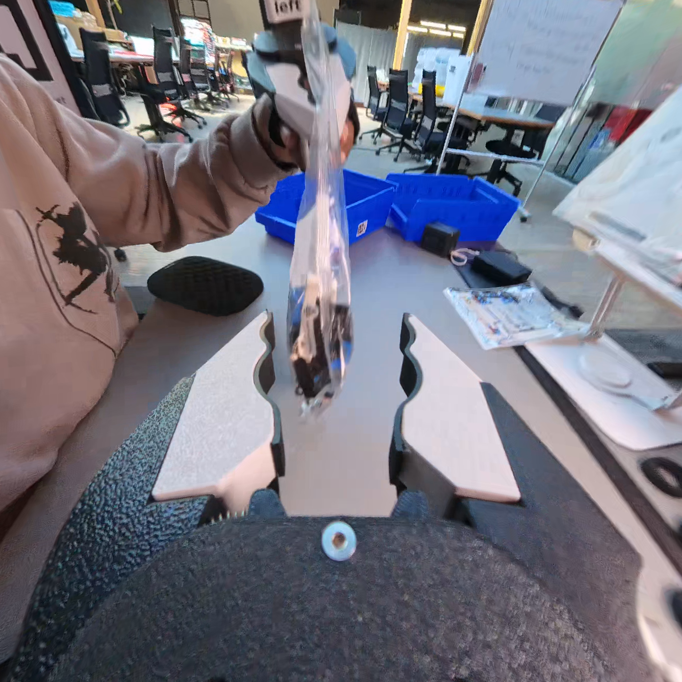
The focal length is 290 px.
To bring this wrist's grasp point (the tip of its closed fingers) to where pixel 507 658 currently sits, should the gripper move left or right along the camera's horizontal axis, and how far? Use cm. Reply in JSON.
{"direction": "right", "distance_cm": 2.2}

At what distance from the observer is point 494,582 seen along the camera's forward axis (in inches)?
1.77

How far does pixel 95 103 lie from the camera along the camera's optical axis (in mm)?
2510

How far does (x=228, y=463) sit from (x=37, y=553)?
31.0cm

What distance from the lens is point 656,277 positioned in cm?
31.5

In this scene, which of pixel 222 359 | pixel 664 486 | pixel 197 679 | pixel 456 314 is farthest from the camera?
pixel 456 314

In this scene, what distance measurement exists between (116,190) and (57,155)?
0.195 feet

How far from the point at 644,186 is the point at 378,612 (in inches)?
21.38

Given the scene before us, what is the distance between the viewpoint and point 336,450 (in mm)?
315

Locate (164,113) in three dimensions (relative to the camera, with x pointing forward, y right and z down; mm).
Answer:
(4299, -2645, -3418)

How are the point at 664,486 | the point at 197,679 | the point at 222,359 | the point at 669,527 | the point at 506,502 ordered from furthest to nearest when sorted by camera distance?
the point at 664,486
the point at 669,527
the point at 222,359
the point at 506,502
the point at 197,679

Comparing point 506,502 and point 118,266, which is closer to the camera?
point 506,502

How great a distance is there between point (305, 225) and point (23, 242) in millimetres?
306

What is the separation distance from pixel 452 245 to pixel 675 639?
62.0 cm

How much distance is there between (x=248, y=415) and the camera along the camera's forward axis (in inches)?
3.07

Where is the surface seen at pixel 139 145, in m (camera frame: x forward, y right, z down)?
(0.396, -0.280, -0.271)

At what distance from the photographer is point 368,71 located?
14.730ft

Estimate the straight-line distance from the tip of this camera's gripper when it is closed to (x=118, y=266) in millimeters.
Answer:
2105

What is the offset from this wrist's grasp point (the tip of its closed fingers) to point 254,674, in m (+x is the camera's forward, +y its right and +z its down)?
(-0.116, -0.011, 0.057)

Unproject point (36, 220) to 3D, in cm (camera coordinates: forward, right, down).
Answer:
(29.1, -30.9, -12.2)

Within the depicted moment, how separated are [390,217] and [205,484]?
808 mm

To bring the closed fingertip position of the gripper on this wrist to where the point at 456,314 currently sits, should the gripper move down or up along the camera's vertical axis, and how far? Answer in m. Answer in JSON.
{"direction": "up", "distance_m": 0.033}

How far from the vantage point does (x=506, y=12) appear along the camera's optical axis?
6.810 ft

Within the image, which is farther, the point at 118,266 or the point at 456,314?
the point at 118,266

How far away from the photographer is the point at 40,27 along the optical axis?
517 millimetres

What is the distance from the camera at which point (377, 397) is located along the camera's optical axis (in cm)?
37.0

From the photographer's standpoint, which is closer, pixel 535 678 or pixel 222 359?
pixel 535 678
